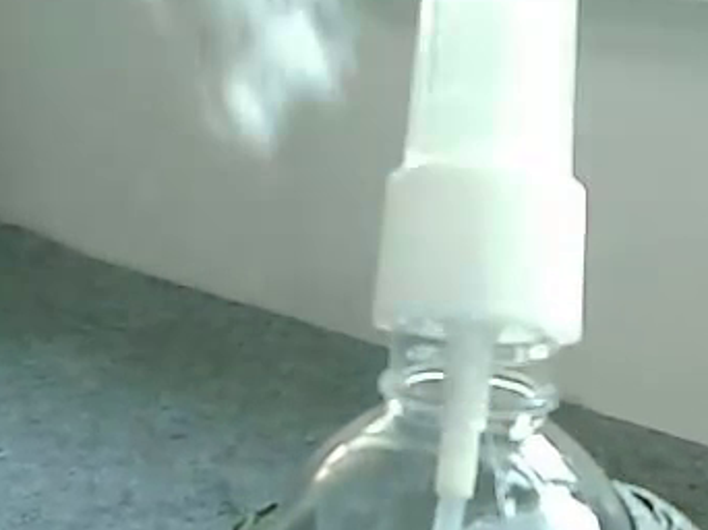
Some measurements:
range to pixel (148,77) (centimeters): 66.3
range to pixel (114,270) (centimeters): 72.7
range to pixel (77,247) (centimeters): 76.2
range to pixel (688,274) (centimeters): 48.3
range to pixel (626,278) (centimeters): 50.4
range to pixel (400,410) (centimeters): 11.1
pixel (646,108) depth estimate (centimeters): 47.1
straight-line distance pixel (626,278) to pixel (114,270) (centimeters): 39.5
